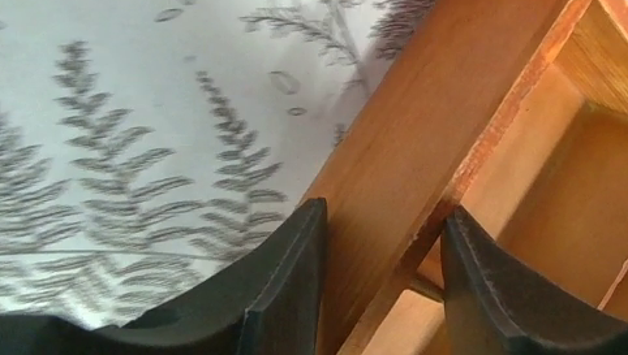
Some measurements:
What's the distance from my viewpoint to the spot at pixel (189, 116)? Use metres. 0.146 m
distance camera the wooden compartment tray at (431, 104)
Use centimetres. 14.3 cm
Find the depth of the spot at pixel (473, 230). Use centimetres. 11.7 cm
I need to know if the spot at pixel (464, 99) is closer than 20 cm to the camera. yes
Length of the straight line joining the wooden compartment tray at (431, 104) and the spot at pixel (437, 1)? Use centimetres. 3.8 cm
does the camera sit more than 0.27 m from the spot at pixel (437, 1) no
